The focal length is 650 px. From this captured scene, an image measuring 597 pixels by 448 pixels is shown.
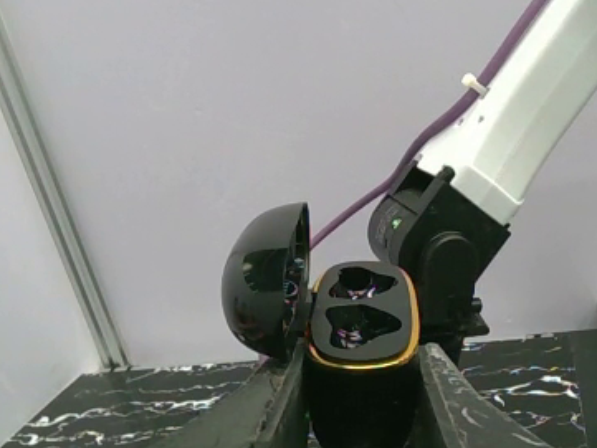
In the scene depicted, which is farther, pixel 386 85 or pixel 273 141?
pixel 273 141

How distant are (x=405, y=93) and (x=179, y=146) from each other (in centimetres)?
31.3

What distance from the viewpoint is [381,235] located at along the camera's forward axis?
16.14 inches

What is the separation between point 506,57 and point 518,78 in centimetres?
2.5

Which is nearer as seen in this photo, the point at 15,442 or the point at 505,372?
the point at 505,372

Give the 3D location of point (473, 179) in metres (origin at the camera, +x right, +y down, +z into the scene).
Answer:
(0.103, -0.026, 0.374)

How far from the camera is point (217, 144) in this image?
2.884 ft

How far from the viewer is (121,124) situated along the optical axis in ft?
2.988

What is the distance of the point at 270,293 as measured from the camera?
0.396 feet

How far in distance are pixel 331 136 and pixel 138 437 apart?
1.434 ft

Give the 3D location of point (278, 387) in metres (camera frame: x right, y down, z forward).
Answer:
(-0.003, 0.028, 0.111)

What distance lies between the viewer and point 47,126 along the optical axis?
0.944 metres

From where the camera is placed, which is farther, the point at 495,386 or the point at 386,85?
the point at 386,85

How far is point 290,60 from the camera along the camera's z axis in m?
0.815

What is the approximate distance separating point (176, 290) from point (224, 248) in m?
0.109

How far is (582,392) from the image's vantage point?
0.628 metres

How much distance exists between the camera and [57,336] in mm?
964

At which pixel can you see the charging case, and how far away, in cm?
[362,329], 13.3 cm
